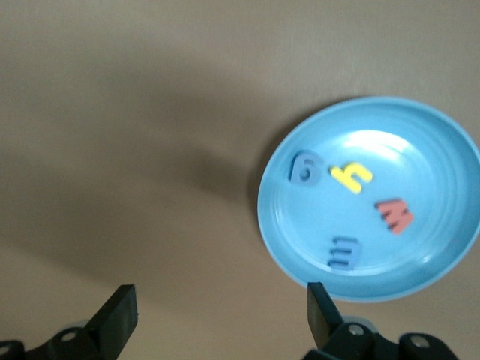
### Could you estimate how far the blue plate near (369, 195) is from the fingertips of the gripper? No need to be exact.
~7 inches

